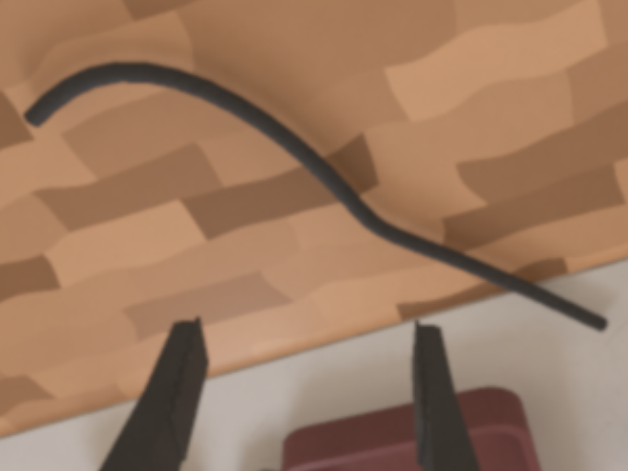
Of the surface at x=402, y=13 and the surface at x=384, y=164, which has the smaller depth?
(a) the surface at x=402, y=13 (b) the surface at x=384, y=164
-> (a)
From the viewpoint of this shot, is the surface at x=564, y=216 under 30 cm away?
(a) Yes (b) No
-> (a)
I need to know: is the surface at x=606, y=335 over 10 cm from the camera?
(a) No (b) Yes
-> (b)
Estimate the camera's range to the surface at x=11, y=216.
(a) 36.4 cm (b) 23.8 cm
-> (b)
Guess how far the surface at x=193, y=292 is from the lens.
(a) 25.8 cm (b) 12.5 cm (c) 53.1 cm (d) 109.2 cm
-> (a)
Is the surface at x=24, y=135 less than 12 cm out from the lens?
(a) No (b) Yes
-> (a)
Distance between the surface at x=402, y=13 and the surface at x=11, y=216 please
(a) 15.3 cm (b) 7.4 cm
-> (a)
